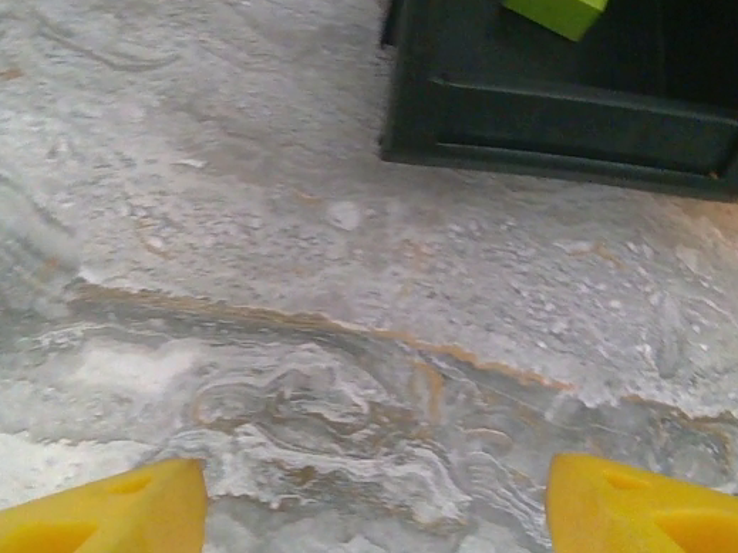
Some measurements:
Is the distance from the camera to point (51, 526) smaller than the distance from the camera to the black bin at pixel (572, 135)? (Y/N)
Y.

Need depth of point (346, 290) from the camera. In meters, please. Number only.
0.18

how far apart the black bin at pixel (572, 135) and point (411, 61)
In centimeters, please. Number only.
5

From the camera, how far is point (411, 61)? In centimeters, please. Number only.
15

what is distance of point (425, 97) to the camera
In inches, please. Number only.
6

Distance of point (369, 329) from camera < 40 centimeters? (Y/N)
Y.

